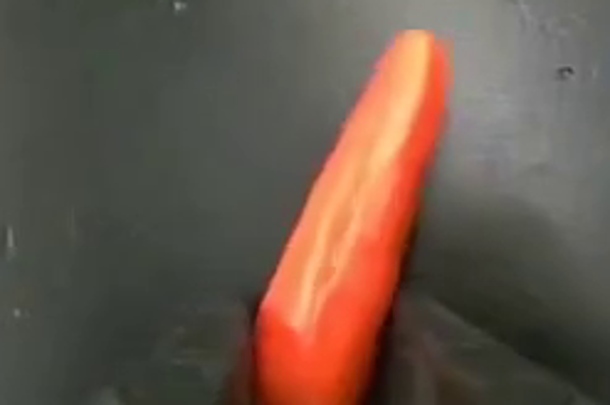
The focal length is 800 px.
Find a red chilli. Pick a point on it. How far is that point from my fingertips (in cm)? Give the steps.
Where the fingertips would meet: at (318, 325), depth ≈ 11.0 cm
Red chilli: at (349, 230), depth ≈ 9.6 cm
Ahead = object depth - fingertip depth = 9.6 - 11.0 = -1.4 cm
Right of the fingertips ≈ 0.2 cm
Down from the fingertips ≈ -1.4 cm
Distance = √(ahead² + right² + down²) = √((-1.4)² + 0.2² + (-1.4)²) = 2.0 cm
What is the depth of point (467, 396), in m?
0.074
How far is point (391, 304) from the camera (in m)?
0.100
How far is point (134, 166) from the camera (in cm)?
11.5
